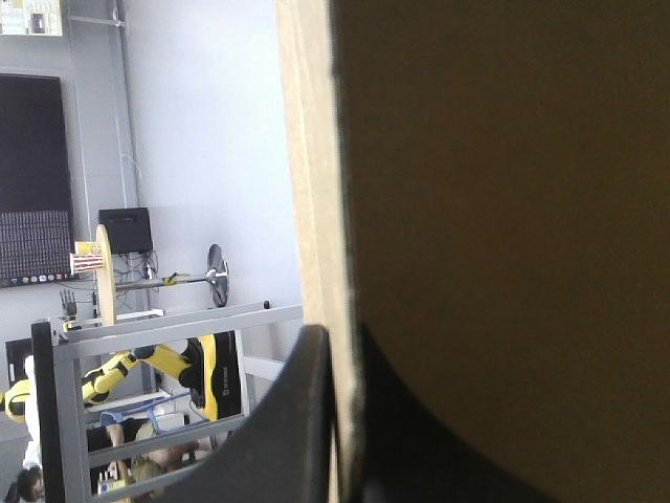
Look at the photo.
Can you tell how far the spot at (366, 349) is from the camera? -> about 0.1m
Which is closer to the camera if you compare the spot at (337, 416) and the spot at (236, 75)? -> the spot at (337, 416)
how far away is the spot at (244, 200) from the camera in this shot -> about 2.8m
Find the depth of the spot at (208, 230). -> about 3.3m
